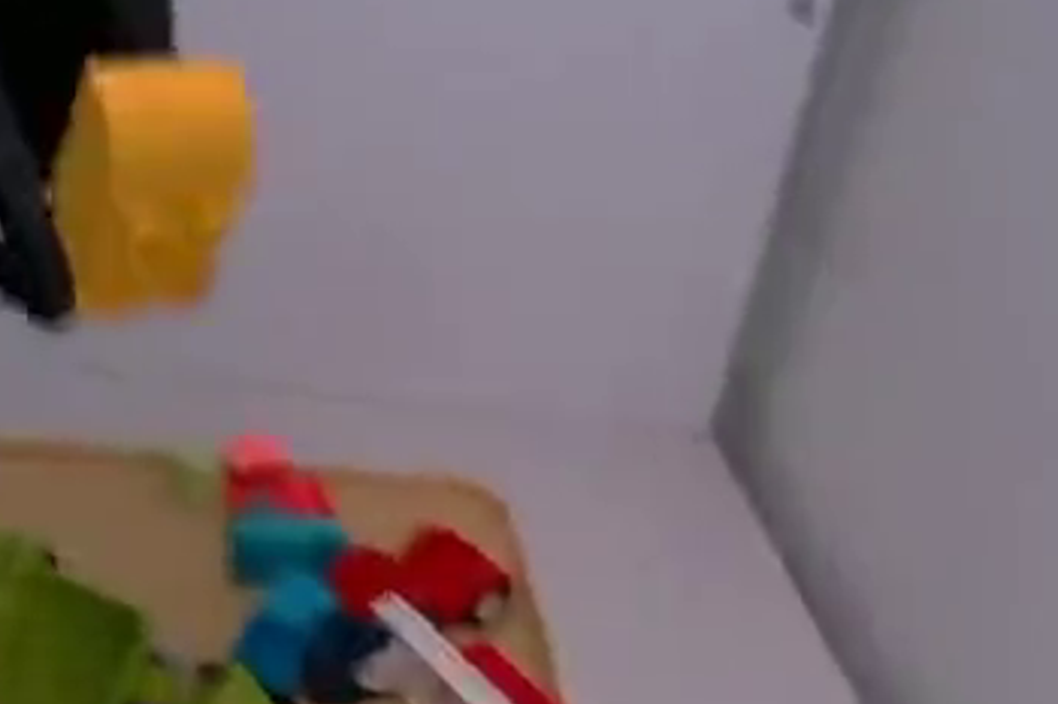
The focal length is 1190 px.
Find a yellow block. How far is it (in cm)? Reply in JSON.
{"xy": [155, 158], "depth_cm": 21.0}
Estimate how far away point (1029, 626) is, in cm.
53.9
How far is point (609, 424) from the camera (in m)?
0.886
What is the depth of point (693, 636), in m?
0.664
